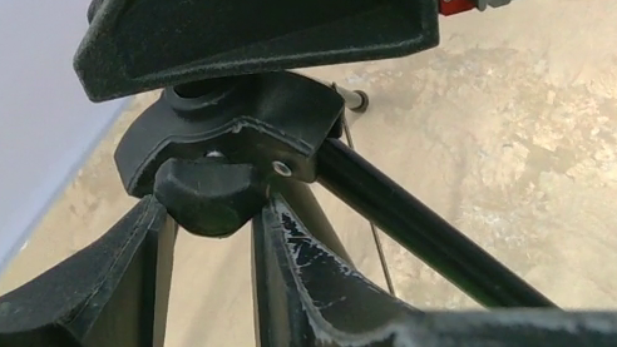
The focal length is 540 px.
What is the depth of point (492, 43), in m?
0.459
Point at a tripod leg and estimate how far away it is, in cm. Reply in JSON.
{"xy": [346, 174], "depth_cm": 13.3}
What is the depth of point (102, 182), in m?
0.542
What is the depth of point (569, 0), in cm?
45.5
